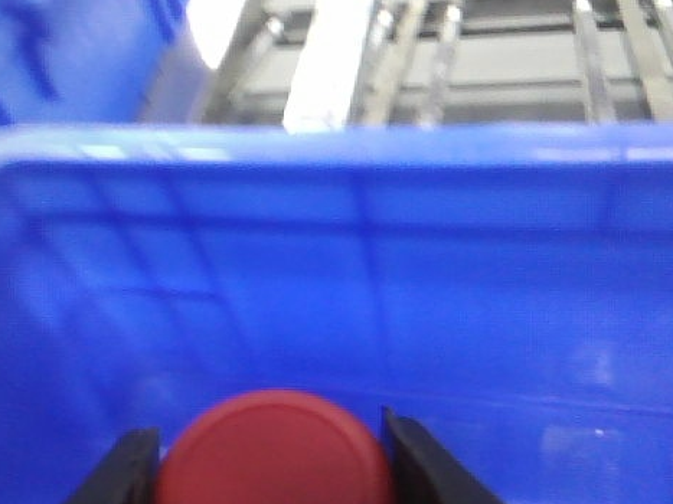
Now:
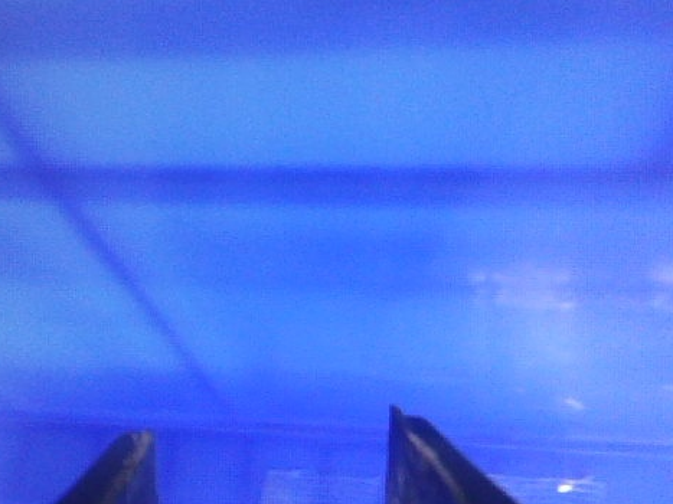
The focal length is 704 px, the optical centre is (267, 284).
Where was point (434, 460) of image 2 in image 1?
on the gripper
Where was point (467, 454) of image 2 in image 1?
on the gripper
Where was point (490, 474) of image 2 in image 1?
on the gripper
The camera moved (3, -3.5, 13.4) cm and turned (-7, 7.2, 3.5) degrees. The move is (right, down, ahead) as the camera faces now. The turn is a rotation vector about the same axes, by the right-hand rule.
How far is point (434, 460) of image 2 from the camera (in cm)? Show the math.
Match in image 1: it moves with the camera, so can't triangulate
Depth by eye ≈ 10.4 cm
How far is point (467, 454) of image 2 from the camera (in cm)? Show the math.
Match in image 1: it moves with the camera, so can't triangulate
Depth by eye ≈ 9.9 cm
